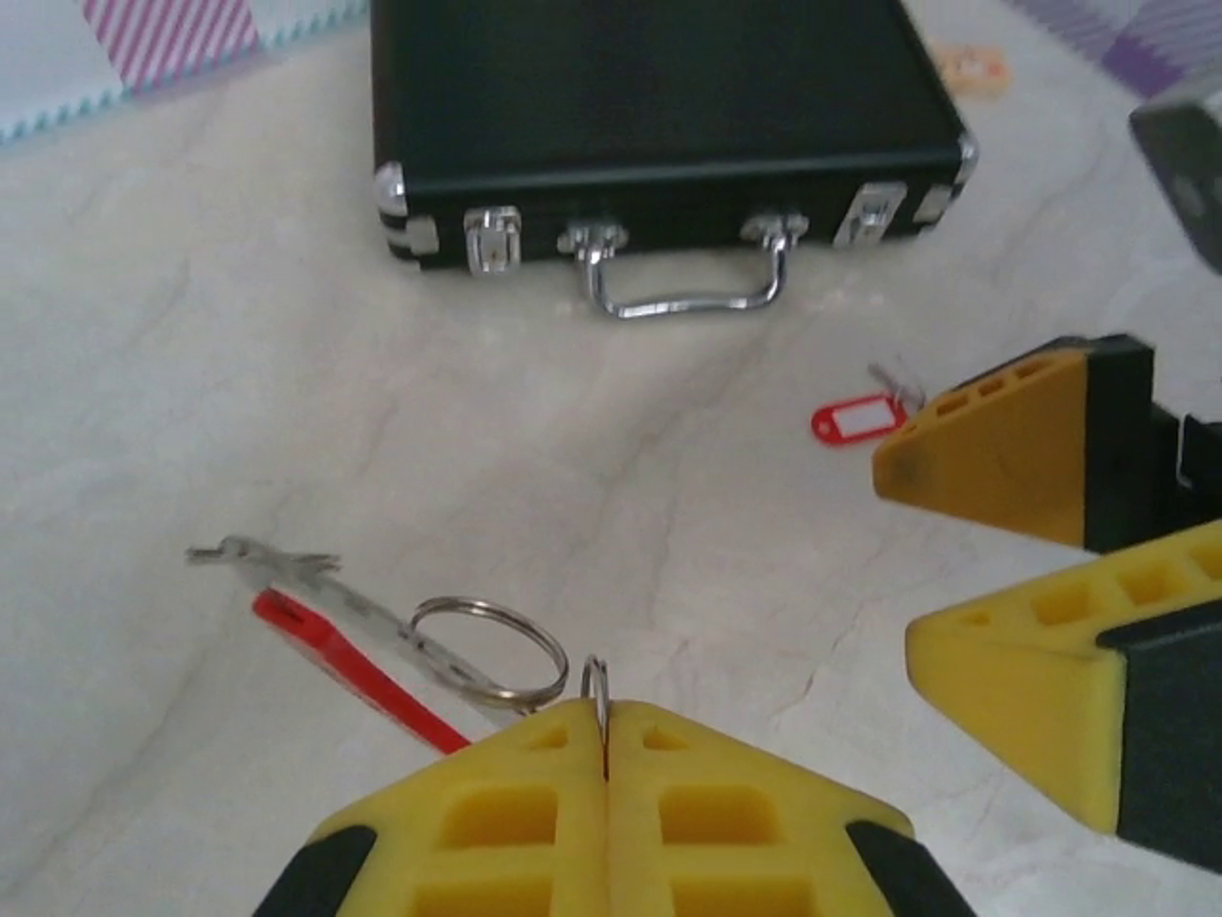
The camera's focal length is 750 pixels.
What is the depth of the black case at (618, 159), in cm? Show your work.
True size ≈ 29.2 cm
Opposite edges: (375, 159), (976, 159)
Size in pixels = 976 - 375 = 601 px
Distance = focal length * true size / size in pixels = 750 * 29.2 / 601 = 36.4 cm
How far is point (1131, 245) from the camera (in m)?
0.44
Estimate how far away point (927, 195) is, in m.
0.38
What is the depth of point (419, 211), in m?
0.34
